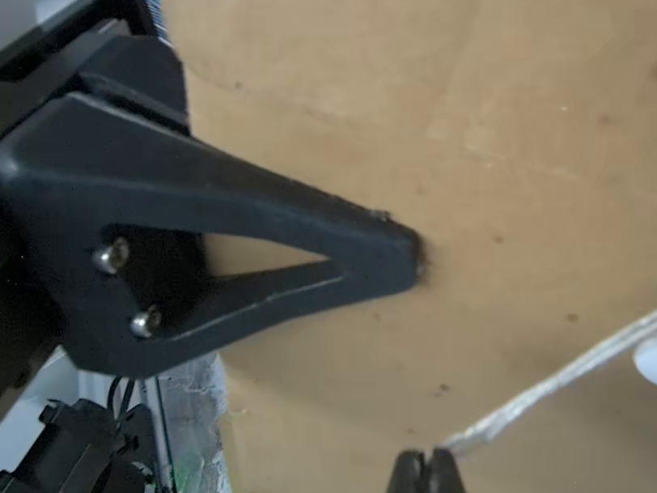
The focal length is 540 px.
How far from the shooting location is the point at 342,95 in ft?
0.31

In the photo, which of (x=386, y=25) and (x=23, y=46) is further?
(x=23, y=46)

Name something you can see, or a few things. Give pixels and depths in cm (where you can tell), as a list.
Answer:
- string (597,357)
- file bag (515,36): 7.7 cm

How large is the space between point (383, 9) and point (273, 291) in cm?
7.0

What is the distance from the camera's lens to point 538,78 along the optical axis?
81 millimetres

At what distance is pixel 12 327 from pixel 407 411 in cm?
10.4

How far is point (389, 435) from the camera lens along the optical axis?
0.19m

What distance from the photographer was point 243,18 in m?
0.09

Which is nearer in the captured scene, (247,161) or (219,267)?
(247,161)

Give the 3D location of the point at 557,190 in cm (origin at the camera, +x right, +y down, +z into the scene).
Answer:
(4.3, -1.0, 9.6)

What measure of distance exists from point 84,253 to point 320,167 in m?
0.05

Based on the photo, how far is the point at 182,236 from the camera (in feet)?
0.46

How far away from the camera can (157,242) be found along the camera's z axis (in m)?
0.13

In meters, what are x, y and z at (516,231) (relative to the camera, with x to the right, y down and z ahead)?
(0.039, -0.003, 0.107)

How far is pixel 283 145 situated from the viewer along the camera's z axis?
4.26 inches

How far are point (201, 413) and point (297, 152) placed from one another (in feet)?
1.92

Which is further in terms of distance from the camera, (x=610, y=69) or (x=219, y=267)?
(x=219, y=267)

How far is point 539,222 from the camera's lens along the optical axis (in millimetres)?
103
